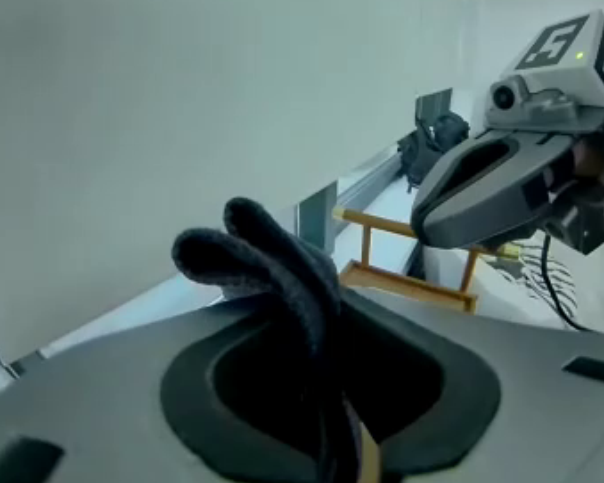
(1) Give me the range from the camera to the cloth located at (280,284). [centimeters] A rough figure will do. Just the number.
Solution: 8
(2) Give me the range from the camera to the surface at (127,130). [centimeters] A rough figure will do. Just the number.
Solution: 33
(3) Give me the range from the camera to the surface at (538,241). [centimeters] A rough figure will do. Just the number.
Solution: 133
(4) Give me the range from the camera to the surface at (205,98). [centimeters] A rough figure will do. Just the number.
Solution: 39
